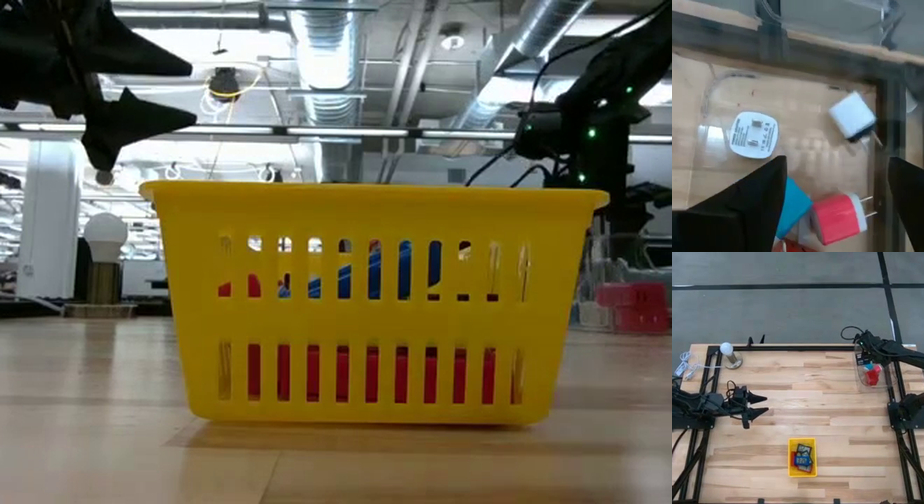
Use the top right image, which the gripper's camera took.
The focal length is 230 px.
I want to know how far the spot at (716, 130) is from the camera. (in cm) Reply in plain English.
18 centimetres.
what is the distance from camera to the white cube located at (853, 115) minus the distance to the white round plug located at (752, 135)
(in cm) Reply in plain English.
5 centimetres, approximately.
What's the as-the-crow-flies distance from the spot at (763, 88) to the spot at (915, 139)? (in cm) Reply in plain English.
15 centimetres or so.
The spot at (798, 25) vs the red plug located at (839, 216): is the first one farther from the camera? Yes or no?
yes
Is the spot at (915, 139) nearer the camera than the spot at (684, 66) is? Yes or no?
no
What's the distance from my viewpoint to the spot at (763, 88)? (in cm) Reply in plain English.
Looks like 20 centimetres.
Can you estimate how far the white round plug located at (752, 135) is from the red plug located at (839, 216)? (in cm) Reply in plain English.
About 8 centimetres, straight-line.
